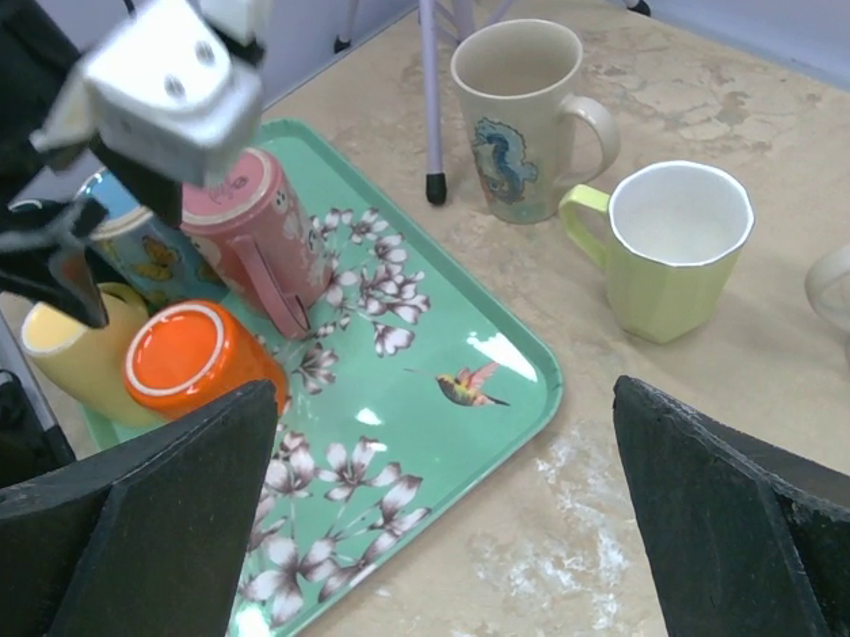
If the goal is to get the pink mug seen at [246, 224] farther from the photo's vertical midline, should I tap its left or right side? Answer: Right.
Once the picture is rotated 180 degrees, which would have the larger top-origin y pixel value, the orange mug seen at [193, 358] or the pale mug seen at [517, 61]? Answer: The pale mug.
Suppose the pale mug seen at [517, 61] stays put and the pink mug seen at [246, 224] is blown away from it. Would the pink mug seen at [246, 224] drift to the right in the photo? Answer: No.
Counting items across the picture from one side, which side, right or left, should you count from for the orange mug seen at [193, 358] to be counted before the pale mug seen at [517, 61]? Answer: Left.
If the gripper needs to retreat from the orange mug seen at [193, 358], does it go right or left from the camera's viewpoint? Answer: Right.
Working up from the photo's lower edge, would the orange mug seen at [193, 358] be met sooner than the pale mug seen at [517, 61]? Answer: Yes.
